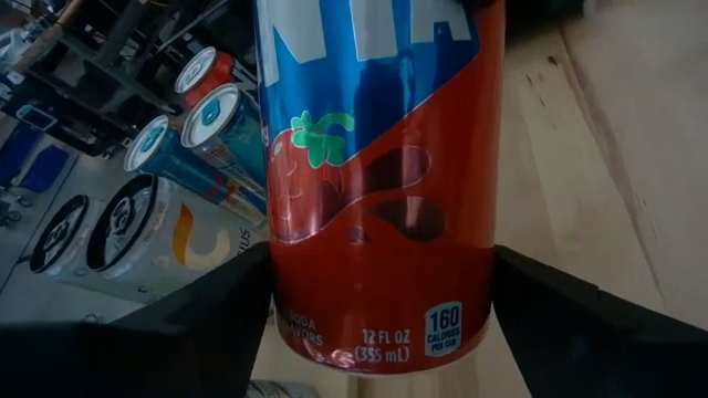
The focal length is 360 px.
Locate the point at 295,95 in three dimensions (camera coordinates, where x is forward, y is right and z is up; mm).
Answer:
(77, -13, 23)

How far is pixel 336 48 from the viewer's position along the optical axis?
7.2 centimetres

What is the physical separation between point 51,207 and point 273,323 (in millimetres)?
3819

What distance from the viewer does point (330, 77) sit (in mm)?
74

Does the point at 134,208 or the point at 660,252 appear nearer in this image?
the point at 134,208

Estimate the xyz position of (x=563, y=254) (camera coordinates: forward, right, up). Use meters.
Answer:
(0.247, 0.144, -0.036)

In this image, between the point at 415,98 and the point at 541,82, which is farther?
the point at 541,82

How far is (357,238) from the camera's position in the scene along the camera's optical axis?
79 mm

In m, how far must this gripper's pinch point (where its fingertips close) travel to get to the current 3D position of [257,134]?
0.158

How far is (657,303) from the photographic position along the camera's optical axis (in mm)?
208

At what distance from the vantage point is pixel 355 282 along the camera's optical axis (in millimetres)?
80

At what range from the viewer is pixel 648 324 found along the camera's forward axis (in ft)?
0.204

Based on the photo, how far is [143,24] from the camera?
234.5cm

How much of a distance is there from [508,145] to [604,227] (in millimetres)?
104

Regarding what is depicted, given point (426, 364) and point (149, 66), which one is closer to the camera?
point (426, 364)

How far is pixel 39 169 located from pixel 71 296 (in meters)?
1.551

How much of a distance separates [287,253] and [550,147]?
27.4 cm

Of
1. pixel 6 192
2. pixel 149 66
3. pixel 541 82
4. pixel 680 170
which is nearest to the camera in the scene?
pixel 680 170

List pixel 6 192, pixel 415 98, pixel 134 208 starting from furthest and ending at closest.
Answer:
pixel 6 192, pixel 134 208, pixel 415 98

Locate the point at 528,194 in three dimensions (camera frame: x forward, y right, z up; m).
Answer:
(0.282, 0.135, 0.007)

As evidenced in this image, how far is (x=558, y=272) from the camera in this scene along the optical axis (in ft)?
0.285

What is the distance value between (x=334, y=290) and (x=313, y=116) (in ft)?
0.128

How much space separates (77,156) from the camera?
3309mm

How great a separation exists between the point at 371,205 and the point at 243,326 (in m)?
0.039

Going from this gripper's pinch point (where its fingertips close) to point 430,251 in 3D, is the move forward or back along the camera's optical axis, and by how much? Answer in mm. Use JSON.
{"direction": "back", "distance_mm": 30}

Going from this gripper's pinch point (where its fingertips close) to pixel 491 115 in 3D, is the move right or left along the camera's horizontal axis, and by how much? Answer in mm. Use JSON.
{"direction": "right", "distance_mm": 21}

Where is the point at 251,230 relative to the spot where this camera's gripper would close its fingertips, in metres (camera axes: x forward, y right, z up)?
(0.110, -0.074, 0.002)
